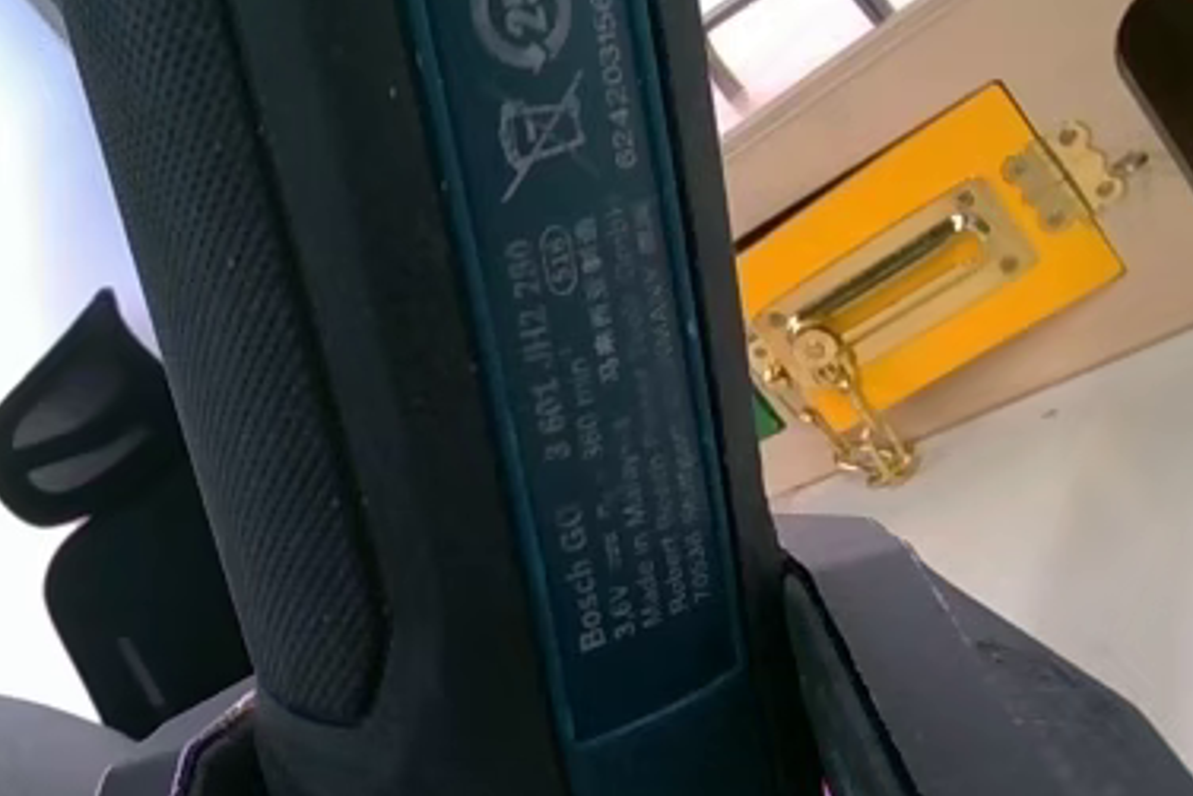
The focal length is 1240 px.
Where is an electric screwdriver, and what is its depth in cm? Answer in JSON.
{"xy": [391, 61], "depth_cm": 5.6}
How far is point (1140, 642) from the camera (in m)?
0.28
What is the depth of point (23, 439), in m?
1.01
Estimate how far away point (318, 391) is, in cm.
6.1
